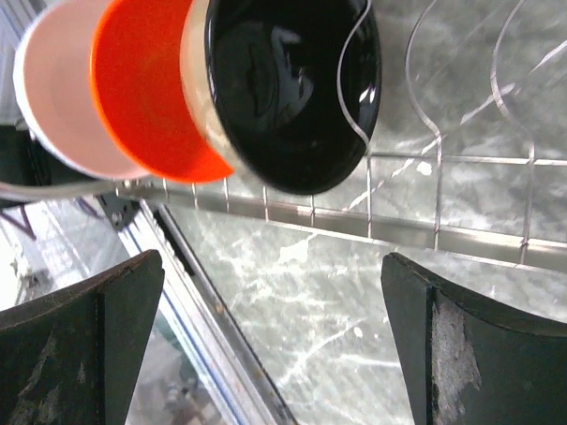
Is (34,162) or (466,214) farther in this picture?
(34,162)

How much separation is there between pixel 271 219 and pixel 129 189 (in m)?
0.216

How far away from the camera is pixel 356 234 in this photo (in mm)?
274

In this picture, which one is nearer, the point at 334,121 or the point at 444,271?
the point at 334,121

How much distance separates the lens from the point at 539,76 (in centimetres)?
18.5

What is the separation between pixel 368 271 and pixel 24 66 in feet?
0.847

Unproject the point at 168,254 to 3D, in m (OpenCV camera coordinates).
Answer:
(-0.137, 0.050, 0.440)

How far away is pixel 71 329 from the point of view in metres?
0.086

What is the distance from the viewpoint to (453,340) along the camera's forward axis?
0.085m

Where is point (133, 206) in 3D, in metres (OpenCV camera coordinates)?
(-0.183, -0.007, 0.451)

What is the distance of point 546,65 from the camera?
0.182 meters

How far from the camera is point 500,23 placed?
0.189 m

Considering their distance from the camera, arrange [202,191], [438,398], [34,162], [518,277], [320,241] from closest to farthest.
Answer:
[438,398], [518,277], [320,241], [202,191], [34,162]

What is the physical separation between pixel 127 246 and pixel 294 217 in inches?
11.24

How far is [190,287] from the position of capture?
430mm

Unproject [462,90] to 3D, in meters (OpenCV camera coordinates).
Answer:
(0.102, -0.070, 0.208)

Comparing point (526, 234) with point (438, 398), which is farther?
point (526, 234)

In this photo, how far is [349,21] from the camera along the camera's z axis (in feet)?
0.614

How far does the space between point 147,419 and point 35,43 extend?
0.575 m

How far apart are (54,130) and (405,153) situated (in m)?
0.222

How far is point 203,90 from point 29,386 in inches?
4.10

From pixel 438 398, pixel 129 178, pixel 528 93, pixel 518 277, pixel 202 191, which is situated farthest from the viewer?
pixel 202 191

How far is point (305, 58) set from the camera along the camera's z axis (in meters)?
0.185
